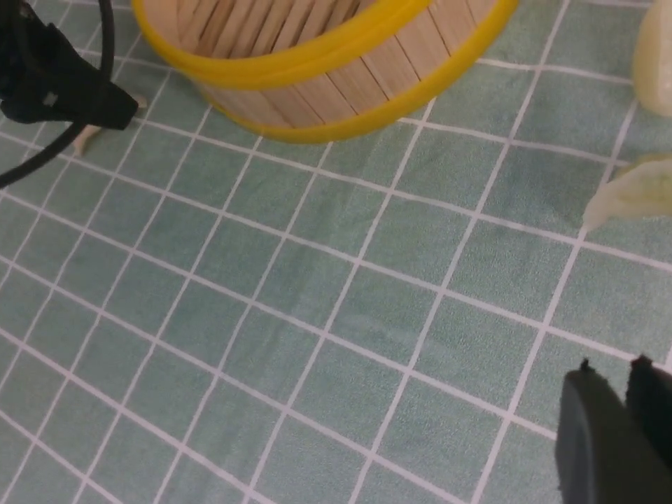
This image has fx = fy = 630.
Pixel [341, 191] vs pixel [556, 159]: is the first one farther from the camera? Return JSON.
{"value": true}
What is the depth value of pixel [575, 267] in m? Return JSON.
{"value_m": 0.268}
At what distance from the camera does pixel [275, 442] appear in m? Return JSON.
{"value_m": 0.302}
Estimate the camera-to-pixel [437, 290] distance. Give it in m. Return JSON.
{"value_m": 0.292}
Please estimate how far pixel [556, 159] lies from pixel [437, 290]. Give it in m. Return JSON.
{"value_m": 0.082}
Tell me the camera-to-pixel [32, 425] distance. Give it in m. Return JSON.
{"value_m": 0.377}
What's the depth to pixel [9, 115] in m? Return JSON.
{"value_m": 0.346}
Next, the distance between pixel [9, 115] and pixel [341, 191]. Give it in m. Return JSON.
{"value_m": 0.180}
